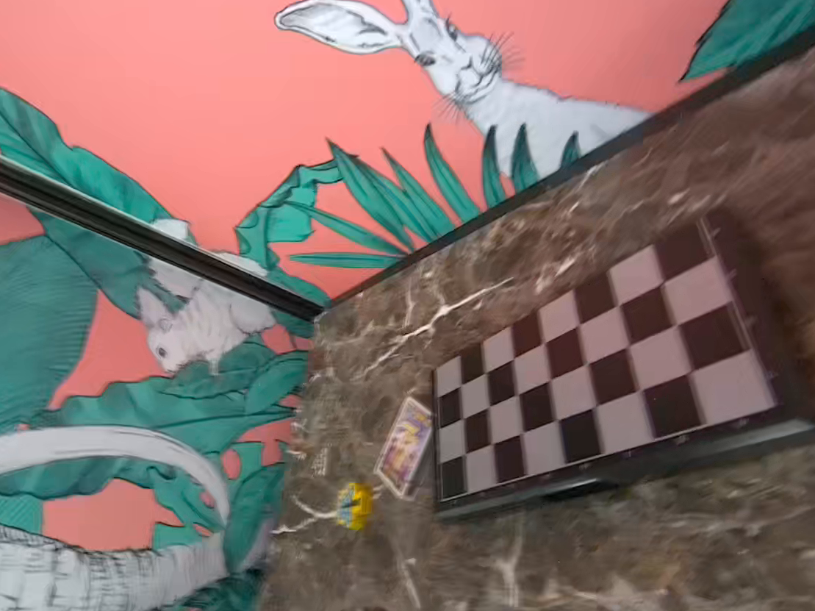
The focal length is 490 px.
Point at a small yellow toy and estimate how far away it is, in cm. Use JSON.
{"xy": [353, 503], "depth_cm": 58.5}
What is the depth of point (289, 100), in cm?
52.1
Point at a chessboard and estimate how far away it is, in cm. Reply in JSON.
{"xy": [642, 380], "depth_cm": 32.8}
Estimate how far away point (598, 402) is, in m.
0.35
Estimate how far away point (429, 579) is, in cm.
46.8
